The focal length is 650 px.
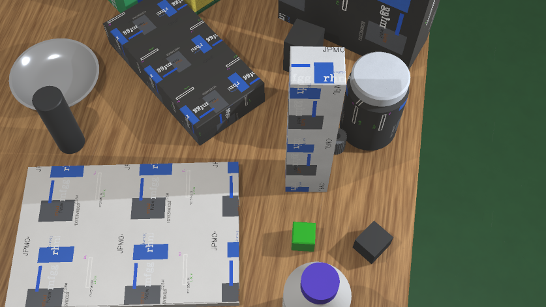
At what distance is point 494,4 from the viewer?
187.8cm

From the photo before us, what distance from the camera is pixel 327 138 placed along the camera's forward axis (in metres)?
0.570

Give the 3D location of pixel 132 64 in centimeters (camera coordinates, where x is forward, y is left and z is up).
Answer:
(72.4, 15.6, 10.0)

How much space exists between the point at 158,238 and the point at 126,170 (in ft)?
0.276

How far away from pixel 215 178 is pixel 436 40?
1.307 metres

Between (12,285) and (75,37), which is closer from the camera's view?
(12,285)

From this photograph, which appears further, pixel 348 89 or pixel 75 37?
pixel 75 37

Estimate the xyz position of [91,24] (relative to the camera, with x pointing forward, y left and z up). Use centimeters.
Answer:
(77.2, 21.5, 15.3)

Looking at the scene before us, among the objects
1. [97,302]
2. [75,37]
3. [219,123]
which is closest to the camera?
[97,302]

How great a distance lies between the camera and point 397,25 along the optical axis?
0.679 meters

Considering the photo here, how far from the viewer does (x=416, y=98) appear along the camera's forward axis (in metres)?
0.724

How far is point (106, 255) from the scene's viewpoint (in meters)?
0.624

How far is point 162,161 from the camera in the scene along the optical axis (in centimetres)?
68.5

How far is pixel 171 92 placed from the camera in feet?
2.237

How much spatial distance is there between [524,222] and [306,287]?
47.41 inches

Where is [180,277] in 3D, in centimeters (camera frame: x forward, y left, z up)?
(61.3, 8.8, -11.8)

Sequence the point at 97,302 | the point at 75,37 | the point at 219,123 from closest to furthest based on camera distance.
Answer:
the point at 97,302 < the point at 219,123 < the point at 75,37

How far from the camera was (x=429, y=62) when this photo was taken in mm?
1778

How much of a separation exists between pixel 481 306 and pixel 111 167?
41.84 inches

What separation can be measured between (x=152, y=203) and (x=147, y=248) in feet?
0.158

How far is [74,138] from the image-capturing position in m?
0.669

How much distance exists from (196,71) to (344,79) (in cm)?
24.1

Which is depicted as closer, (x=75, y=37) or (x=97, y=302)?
(x=97, y=302)
